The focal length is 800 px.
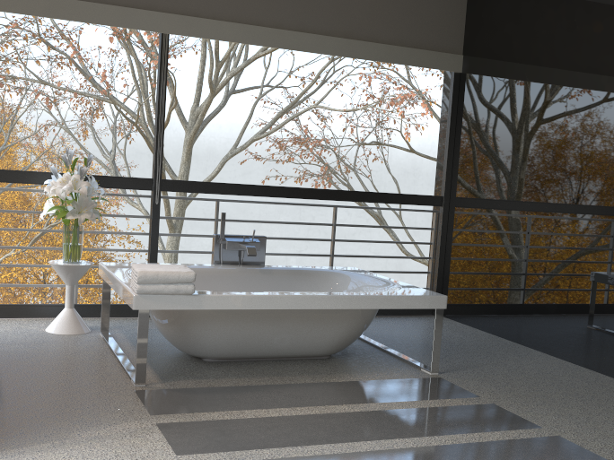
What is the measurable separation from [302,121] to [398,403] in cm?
450

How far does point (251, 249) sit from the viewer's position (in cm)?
566

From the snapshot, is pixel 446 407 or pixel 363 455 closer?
pixel 363 455

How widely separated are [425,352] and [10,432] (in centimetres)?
304

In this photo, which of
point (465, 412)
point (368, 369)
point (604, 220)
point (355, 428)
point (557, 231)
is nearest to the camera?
point (355, 428)

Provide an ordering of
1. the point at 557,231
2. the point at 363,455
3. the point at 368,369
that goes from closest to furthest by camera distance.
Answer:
the point at 363,455, the point at 368,369, the point at 557,231

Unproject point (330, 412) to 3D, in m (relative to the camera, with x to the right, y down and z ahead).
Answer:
(0.12, 0.93, 4.07)

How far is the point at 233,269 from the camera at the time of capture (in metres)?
5.66

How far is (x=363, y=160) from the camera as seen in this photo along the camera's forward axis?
28.3 ft

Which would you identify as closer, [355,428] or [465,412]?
[355,428]

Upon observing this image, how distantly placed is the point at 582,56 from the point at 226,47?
12.4 ft

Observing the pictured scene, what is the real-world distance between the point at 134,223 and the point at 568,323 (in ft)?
13.3

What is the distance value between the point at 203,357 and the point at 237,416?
1060mm

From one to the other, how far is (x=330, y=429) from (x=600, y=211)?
8.87 feet

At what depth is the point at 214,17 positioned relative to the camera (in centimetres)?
616

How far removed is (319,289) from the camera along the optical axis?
19.1 ft

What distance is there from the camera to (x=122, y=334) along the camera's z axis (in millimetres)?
5530

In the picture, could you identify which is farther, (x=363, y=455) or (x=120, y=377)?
(x=120, y=377)

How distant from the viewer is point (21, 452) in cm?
323

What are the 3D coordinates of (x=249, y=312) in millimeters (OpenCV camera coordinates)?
(-338, 491, 4721)

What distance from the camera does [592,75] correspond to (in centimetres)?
552

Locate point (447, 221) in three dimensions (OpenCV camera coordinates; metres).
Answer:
(1.26, -0.08, 7.14)

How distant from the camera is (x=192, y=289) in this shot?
4.32 meters
